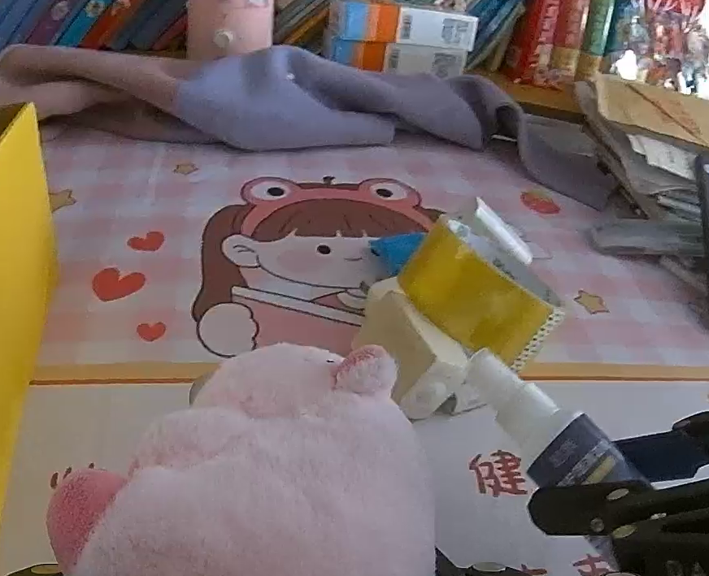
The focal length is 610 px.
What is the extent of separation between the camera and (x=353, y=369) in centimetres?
12.6

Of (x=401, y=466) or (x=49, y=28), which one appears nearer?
(x=401, y=466)

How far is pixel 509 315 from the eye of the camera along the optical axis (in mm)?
296

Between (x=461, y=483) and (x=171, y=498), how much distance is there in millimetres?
212

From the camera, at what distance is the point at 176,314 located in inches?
13.29

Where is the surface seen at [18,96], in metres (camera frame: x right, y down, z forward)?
(-0.283, -0.180, 0.454)

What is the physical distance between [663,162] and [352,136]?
0.907ft

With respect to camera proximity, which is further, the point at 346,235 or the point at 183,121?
the point at 183,121

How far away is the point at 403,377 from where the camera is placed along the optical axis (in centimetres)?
28.6

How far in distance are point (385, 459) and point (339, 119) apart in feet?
1.504

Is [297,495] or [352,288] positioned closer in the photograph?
[297,495]

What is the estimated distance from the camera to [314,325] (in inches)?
13.70

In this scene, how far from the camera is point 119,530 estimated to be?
8.3 centimetres

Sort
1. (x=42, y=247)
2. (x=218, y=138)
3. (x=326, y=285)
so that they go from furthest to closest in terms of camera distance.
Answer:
(x=218, y=138), (x=326, y=285), (x=42, y=247)

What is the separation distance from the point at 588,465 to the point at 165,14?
1.961 ft

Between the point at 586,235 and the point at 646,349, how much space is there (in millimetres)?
140

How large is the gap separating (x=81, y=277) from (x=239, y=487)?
0.991 ft

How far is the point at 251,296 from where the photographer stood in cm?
36.0

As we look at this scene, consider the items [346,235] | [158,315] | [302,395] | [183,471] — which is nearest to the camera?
[183,471]

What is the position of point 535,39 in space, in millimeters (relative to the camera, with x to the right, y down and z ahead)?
(219, -301, 660)

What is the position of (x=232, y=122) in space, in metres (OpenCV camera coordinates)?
(-0.097, -0.141, 0.489)

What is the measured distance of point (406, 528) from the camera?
3.91 inches

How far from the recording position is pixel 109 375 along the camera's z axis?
0.293 metres
